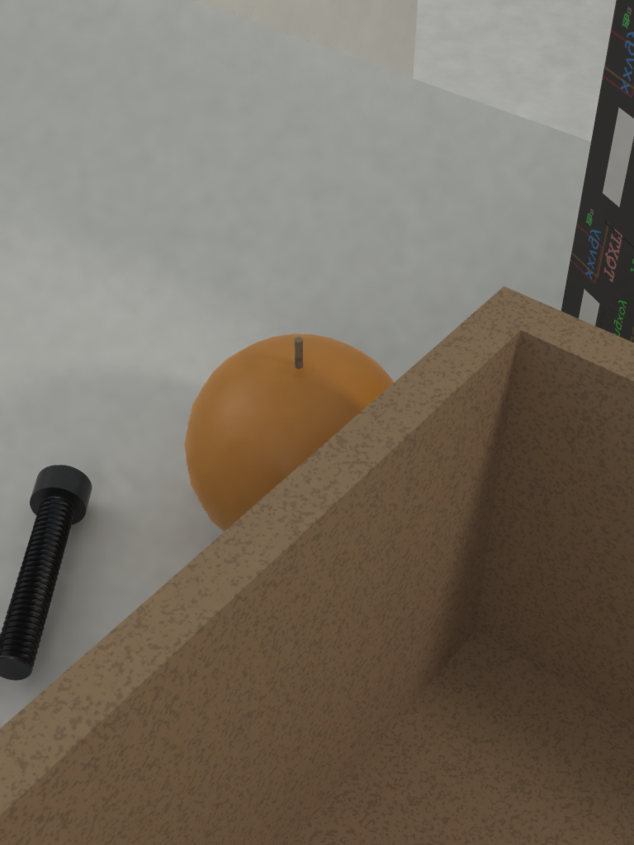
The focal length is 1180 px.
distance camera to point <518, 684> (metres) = 0.346
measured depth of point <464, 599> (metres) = 0.338
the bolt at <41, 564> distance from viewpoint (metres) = 0.365
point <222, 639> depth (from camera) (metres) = 0.226
